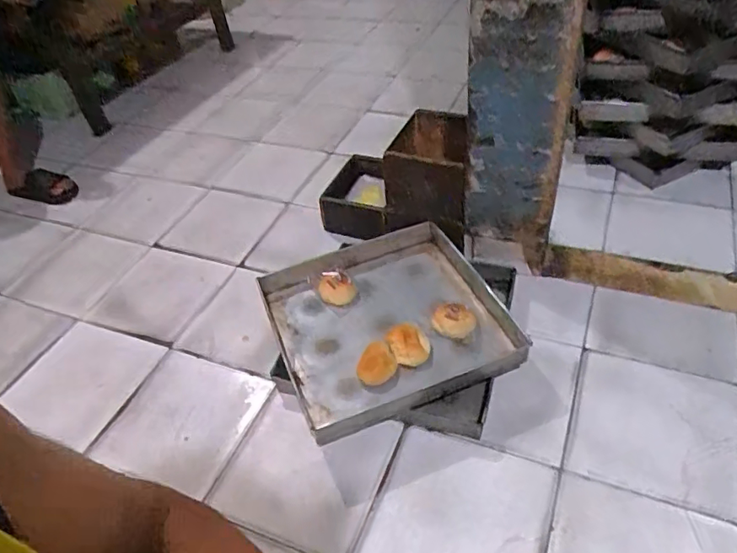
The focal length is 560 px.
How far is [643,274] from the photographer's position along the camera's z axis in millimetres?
1357

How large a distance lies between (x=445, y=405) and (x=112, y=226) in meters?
1.182

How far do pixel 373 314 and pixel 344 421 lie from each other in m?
0.260

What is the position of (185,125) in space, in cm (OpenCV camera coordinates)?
(-69.6, -57.4, 210.7)

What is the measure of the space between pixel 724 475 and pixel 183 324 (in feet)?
3.868

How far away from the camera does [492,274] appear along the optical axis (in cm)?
136.8

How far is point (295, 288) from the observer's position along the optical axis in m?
1.320

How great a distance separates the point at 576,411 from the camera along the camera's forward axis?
3.554 feet

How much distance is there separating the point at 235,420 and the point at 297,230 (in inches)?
22.80

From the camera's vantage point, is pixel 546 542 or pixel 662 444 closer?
pixel 546 542

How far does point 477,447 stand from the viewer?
1049mm

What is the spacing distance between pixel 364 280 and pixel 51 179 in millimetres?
1333

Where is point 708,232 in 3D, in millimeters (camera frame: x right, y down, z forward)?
(909, -118, 1484)

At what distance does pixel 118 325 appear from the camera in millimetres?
1412

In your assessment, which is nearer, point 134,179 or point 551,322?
point 551,322

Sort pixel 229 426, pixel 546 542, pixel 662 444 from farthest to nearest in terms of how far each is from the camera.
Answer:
pixel 229 426 → pixel 662 444 → pixel 546 542

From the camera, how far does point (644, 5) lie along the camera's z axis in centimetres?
136.2

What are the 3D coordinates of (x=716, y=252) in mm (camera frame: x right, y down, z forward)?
(917, -63, 1464)

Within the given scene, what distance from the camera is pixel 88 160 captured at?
235.9 centimetres

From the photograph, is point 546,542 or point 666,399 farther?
point 666,399

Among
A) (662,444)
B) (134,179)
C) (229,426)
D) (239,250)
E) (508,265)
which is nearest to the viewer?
(662,444)

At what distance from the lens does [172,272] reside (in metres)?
1.559

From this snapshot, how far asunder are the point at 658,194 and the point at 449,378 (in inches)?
36.10
